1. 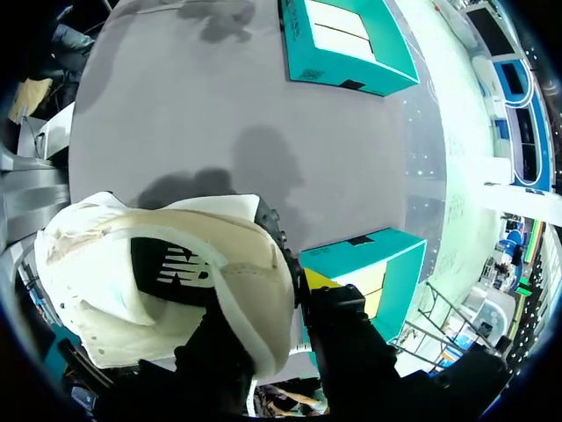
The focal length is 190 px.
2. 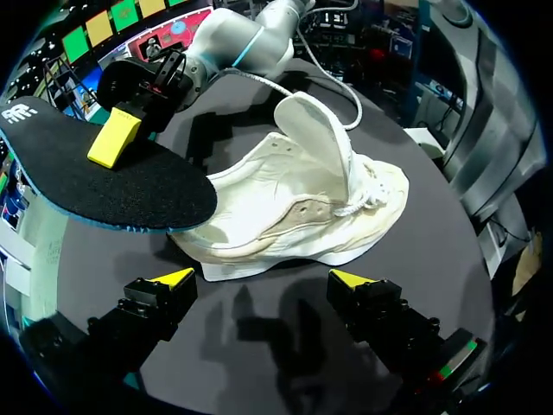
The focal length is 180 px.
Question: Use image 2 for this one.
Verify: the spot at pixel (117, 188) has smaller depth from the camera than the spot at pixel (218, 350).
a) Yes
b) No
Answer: a

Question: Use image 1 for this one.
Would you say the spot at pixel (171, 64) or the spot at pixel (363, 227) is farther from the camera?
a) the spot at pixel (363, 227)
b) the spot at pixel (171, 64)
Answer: a

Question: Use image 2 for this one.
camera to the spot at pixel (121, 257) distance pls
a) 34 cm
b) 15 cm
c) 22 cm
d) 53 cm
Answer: c

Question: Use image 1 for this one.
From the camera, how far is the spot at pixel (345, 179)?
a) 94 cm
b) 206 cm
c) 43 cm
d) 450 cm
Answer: c

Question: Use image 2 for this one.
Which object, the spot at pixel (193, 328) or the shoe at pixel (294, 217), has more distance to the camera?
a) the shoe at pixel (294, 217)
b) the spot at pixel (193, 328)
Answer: b

